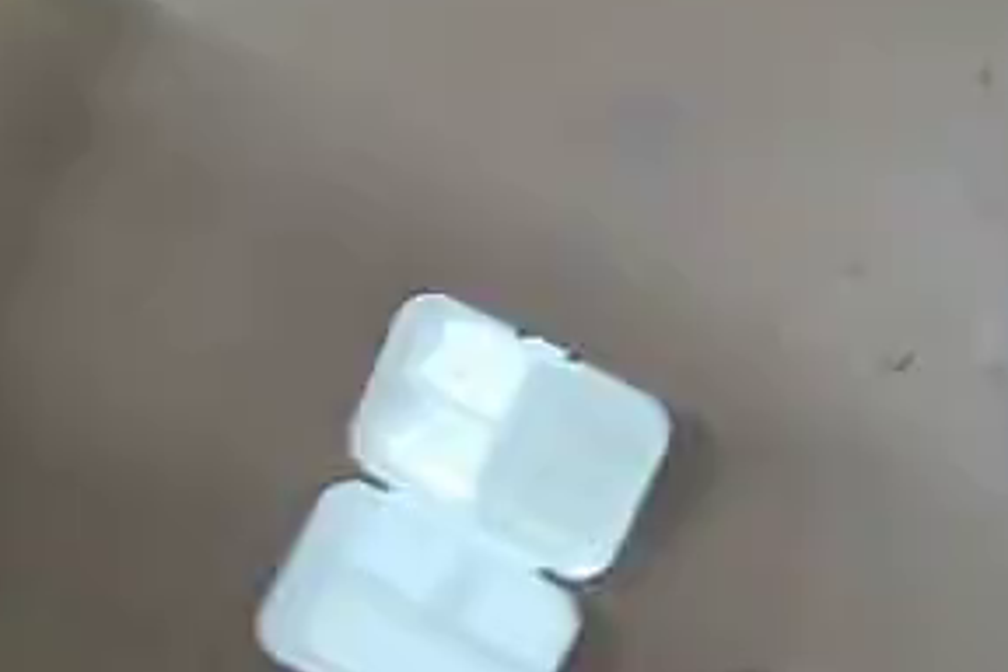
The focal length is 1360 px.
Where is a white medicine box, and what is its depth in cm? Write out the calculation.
Pixel: (418, 600)
Endpoints: (329, 489), (579, 607)
Size in pixels = sqrt((579 - 329)**2 + (607 - 489)**2) = 276 px
Physical size ~ 10.4 cm
Depth = focal length * physical size / size in pixels = 1360 * 10.4 / 276 = 51.2 cm
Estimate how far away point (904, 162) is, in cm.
47.7
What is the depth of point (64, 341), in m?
0.56
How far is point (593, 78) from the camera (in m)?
0.50
